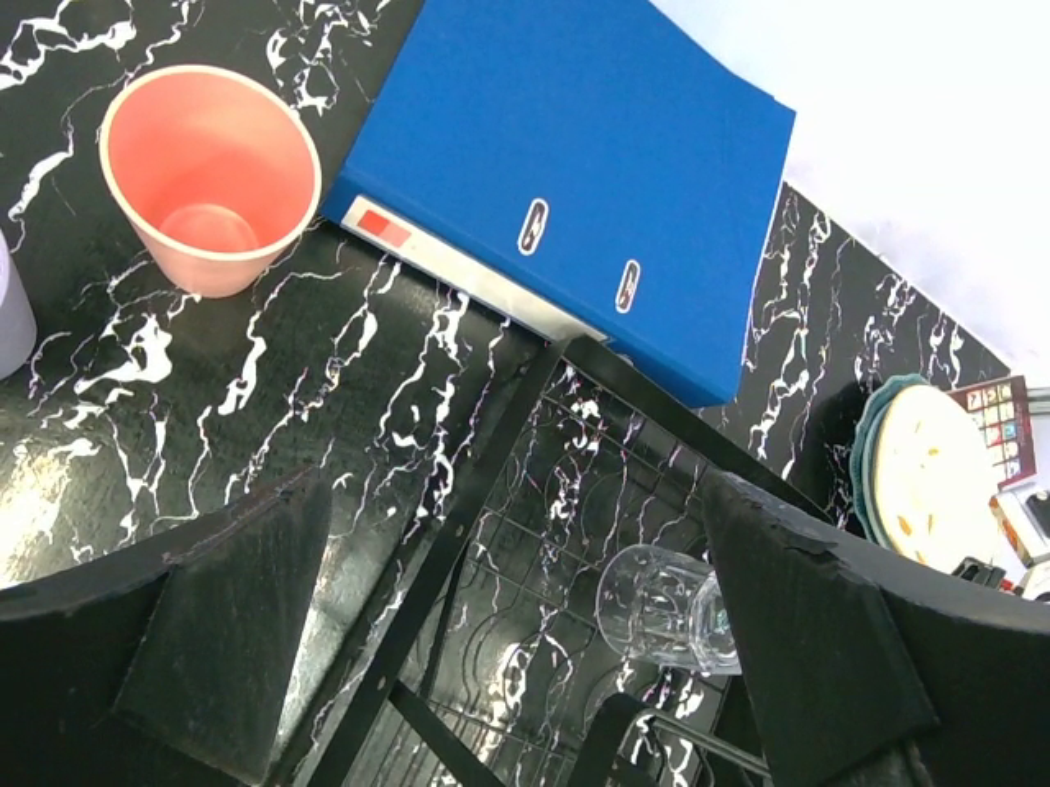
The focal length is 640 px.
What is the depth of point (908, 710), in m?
0.071
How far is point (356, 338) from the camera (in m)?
0.426
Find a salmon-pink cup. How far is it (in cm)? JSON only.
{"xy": [209, 159], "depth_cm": 33.7}
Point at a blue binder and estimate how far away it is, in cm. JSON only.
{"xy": [560, 156], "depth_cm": 42.7}
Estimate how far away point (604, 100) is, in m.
0.453
